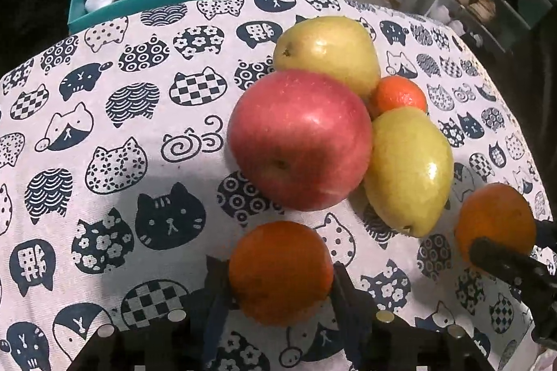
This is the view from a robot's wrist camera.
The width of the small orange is 1.8 inches.
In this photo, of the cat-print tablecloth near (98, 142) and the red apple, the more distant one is the cat-print tablecloth.
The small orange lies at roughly 3.7 inches from the camera.
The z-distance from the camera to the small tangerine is 6.0 inches.
